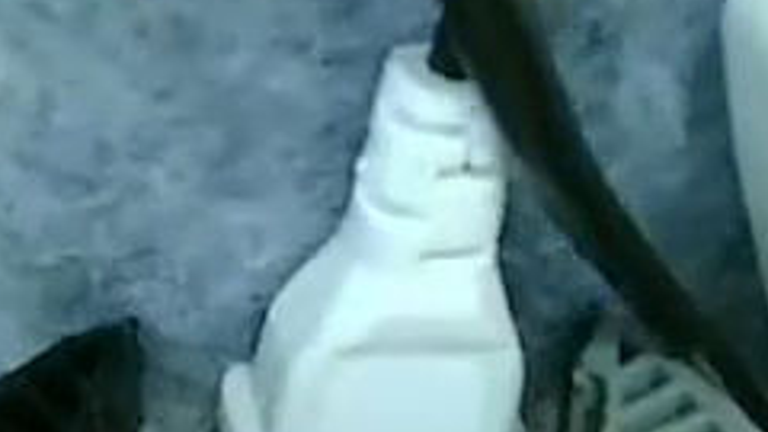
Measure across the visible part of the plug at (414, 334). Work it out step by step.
Real span ≈ 2.0 cm
Endpoints: (294, 273), (522, 389)
Span in pixels = √((522 - 294)² + (389 - 273)²) = 256 px
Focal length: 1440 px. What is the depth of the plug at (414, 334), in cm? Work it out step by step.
Distance from the camera = focal length × real span / span in pixels = 1440 × 2.0 / 256 = 11.2 cm
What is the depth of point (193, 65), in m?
0.101
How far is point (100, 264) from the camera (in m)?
0.111
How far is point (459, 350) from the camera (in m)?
0.109
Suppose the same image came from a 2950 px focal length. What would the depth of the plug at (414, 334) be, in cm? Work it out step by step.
Distance from the camera = focal length × real span / span in pixels = 2950 × 2.0 / 256 = 23.0 cm
